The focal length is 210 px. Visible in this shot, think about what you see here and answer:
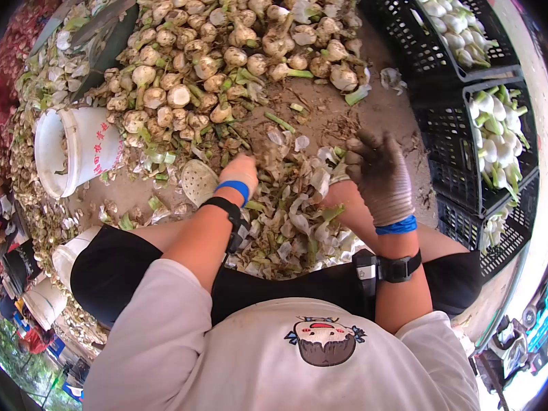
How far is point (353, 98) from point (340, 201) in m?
0.272

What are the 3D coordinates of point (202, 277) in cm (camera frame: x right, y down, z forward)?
(-9.6, 9.6, 26.2)

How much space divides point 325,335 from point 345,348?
2.4cm

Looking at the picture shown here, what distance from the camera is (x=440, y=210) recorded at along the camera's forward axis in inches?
21.15

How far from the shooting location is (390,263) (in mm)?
254

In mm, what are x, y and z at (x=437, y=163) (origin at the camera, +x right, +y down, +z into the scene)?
(472, -123, 465)

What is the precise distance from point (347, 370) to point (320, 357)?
2.8 centimetres

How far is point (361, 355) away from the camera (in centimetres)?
14.2

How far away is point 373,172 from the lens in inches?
11.29

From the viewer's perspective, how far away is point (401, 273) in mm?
241

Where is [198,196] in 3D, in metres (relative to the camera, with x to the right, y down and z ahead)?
(-0.188, -0.023, 0.508)

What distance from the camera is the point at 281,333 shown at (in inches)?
6.64

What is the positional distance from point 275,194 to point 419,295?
388mm

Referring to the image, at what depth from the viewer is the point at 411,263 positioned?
9.57 inches

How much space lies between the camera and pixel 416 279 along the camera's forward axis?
243mm

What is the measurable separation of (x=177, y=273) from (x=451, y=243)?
44.5cm

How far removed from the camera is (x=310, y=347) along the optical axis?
0.511ft
